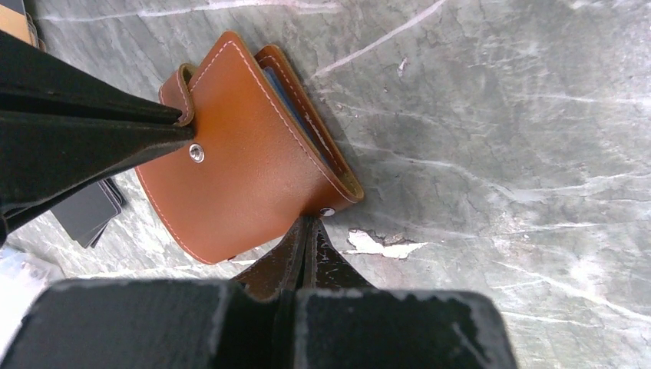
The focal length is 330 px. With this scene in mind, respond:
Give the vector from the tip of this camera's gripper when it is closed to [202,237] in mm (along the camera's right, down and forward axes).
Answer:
(-58, 10, 25)

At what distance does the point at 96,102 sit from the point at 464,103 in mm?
120

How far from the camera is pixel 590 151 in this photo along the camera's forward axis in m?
0.10

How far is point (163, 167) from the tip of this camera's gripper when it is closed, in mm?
79

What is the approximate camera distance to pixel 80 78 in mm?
104

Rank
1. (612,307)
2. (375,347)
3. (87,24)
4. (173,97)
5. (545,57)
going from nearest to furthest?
(375,347) < (545,57) < (612,307) < (173,97) < (87,24)

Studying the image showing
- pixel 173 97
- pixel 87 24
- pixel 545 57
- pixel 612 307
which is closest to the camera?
pixel 545 57

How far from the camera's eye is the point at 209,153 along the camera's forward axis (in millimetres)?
148

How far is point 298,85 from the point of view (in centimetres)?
12.8

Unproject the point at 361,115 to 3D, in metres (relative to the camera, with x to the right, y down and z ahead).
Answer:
(0.014, -0.027, 0.127)

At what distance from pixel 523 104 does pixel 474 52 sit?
2.2 centimetres

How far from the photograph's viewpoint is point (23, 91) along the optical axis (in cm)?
8.5

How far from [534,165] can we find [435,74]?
0.04 metres

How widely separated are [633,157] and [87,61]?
24.5cm

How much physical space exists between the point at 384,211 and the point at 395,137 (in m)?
0.03

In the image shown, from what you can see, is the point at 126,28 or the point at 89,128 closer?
the point at 89,128

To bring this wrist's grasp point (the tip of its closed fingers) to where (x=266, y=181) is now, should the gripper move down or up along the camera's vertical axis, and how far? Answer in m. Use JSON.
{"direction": "up", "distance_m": 0.019}

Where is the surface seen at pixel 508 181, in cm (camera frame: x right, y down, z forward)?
(6.4, -0.2, 11.4)

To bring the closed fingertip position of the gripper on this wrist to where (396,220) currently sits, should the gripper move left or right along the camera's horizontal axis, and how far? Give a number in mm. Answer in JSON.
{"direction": "right", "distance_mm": 36}

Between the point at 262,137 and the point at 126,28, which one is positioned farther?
the point at 126,28

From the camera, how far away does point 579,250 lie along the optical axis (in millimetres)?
113

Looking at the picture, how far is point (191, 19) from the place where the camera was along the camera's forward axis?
141mm

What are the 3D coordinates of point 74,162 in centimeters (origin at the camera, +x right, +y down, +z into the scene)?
(-7.0, -0.7, 9.1)

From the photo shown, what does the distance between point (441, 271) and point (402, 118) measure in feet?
0.22

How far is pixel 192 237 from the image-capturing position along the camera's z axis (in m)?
0.18

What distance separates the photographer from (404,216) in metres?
0.14

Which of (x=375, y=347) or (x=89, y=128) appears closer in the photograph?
(x=375, y=347)
